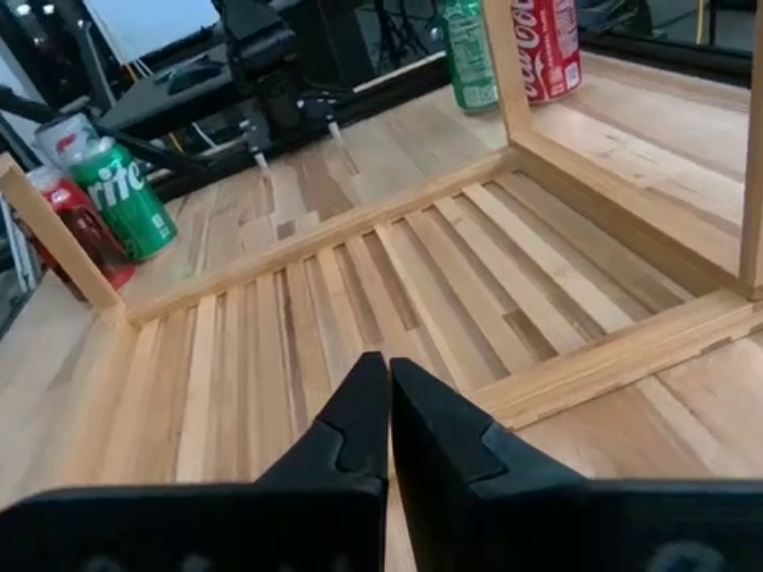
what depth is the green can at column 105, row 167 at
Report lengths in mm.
509mm, roughly.
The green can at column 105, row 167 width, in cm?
Somewhere near 5.6cm.
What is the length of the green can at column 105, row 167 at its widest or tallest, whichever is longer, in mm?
Probably 122mm.
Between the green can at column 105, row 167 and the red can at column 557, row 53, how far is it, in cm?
Somewhere around 45.4cm.
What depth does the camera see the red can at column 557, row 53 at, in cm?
Somewhere near 48.9cm.
